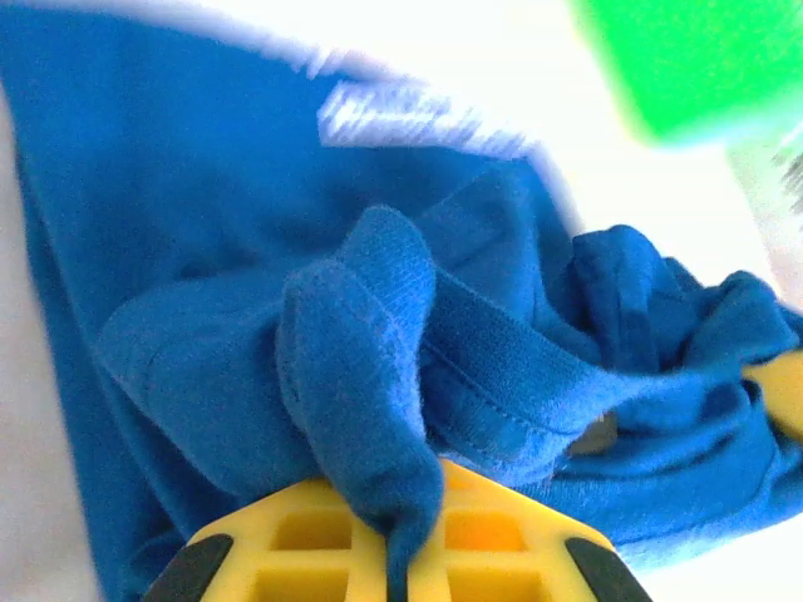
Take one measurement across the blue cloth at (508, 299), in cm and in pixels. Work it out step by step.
Real span: about 24.7 cm
Endpoints: (42, 304), (773, 297)
Apparent span = sqrt((773 - 42)^2 + (304 - 297)^2) = 731 px
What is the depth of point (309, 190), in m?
0.19
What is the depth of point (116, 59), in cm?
16.2
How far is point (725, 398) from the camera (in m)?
0.17
